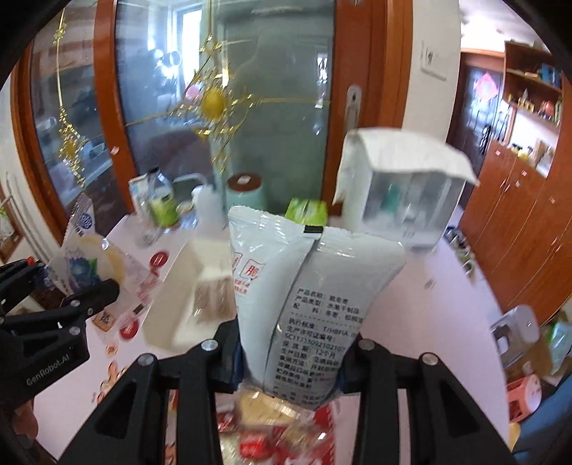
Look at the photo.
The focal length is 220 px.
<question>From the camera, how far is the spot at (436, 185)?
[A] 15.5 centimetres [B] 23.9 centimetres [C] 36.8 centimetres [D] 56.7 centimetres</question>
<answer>[C] 36.8 centimetres</answer>
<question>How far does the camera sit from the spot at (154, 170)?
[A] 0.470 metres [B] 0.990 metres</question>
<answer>[A] 0.470 metres</answer>
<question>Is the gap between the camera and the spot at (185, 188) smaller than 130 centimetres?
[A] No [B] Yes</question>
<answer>[B] Yes</answer>
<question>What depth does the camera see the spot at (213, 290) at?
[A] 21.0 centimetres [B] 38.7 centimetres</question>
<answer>[B] 38.7 centimetres</answer>
